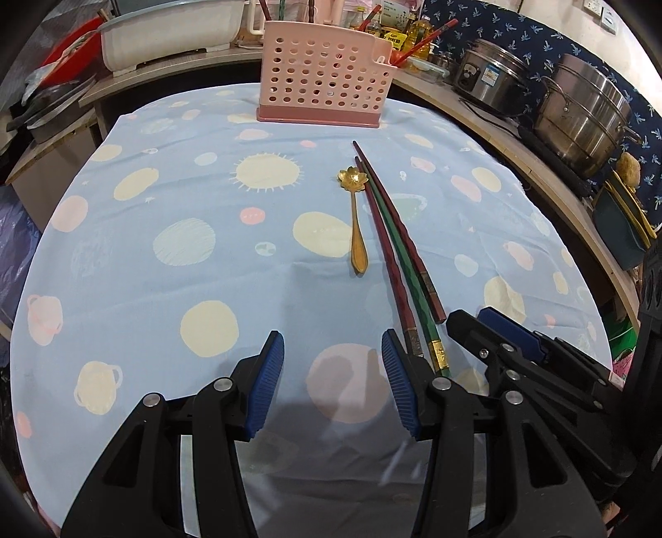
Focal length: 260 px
A straight line from the pink perforated utensil holder at 323,82 to the gold spoon at 357,223 would be 8.6 inches long.
From where the picture was taken, the dark red chopstick at 391,264 is about 7.1 inches away.
From the viewpoint of this photo, the gold spoon at 357,223 is 7.9 inches away.
The estimated depth of the spot at 153,178 from the camera is 7.6 inches.
